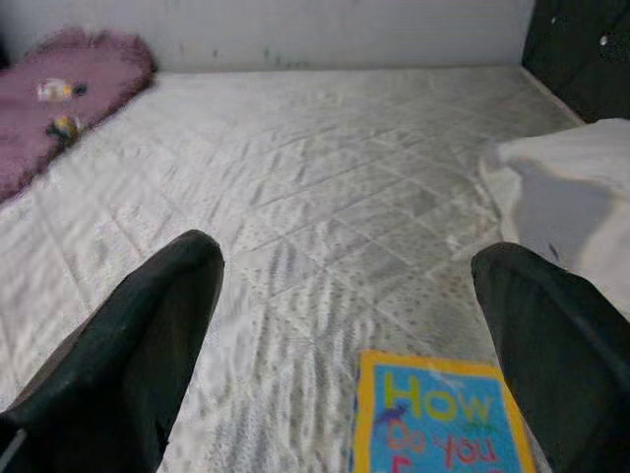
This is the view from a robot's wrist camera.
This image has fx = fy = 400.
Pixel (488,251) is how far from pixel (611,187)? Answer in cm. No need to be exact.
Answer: 46 centimeters.
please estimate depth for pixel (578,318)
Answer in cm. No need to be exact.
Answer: 7 centimeters.
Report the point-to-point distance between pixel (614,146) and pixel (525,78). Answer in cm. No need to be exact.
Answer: 79 centimeters.
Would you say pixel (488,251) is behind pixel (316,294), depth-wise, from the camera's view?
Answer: No.
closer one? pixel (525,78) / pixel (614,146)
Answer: Pixel (614,146).
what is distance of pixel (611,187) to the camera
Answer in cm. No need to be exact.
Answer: 45 centimeters.
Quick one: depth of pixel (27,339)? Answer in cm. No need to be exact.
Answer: 51 centimeters.
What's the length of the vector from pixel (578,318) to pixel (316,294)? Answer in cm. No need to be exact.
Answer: 49 centimeters.
